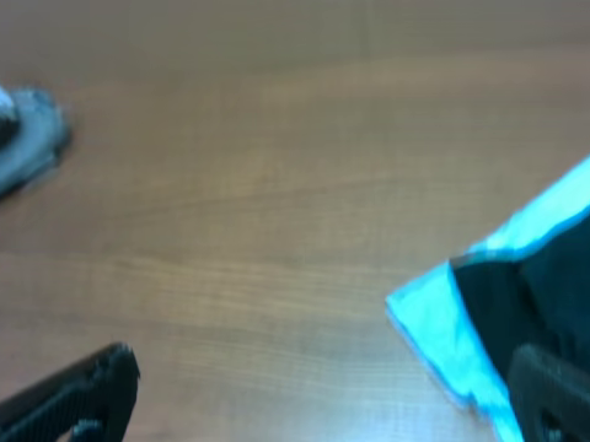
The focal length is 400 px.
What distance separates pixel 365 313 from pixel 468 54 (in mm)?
427

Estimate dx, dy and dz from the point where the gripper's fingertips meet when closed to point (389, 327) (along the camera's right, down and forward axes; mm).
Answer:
(75, 57, 243)

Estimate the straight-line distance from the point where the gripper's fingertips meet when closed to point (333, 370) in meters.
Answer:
0.249

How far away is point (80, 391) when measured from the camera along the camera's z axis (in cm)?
7.6

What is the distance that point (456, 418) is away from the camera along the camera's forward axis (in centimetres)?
28.2

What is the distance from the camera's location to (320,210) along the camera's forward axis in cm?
43.9

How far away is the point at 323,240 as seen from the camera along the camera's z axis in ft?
1.353

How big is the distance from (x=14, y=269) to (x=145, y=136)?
24.6cm

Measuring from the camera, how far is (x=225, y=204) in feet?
1.577

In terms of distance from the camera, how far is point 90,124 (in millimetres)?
675

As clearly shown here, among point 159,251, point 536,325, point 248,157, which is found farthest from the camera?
point 248,157

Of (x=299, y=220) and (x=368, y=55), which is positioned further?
(x=368, y=55)

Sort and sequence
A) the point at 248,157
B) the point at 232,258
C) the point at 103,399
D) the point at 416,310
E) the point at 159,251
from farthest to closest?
the point at 248,157 → the point at 159,251 → the point at 232,258 → the point at 416,310 → the point at 103,399

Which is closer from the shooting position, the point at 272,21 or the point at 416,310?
the point at 416,310

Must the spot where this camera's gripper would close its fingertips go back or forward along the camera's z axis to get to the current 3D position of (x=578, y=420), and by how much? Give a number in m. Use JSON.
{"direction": "back", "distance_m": 0.027}

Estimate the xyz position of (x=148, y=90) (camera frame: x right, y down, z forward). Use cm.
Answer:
(-25.3, -22.7, 70.8)

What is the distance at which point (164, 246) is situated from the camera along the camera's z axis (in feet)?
1.518

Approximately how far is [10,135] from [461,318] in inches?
25.52

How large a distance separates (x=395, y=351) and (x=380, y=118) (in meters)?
0.308

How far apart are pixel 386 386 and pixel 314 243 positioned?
0.157m

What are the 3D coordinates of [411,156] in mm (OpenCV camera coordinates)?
(136, -75, 456)

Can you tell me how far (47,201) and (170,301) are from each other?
0.286 metres

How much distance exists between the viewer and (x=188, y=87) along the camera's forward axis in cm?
67.8

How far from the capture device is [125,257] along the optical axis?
46.6 cm

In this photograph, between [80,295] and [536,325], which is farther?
[80,295]

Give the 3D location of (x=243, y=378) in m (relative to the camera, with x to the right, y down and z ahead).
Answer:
(-0.042, 0.134, 0.342)

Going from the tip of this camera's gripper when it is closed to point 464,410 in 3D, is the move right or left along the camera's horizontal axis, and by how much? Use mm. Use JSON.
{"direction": "right", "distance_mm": 118}
